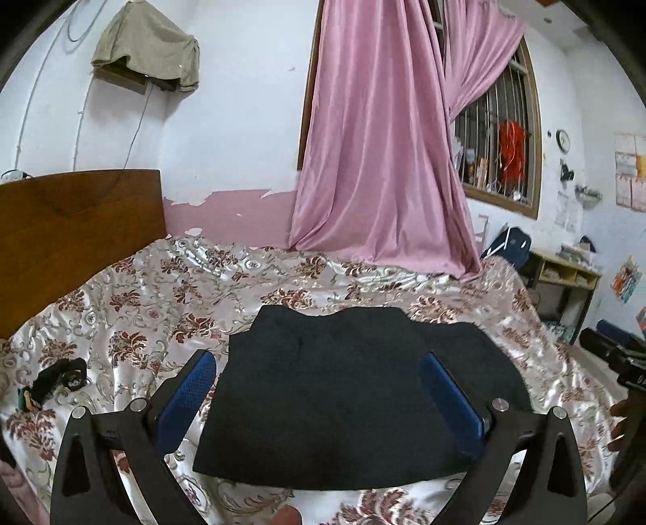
Question: Determine whether the folded black garment at (343, 387) is positioned at a distance of less than 620mm from the camera.
Answer: Yes.

Question: Tell me how far into the scene the floral bed cover at (161, 290) sits, measured from the camera. Give it in mm. Leave out the unit.
Answer: 709

Question: am i right that the point at (188, 228) is further from camera than the point at (443, 145)
Answer: Yes.

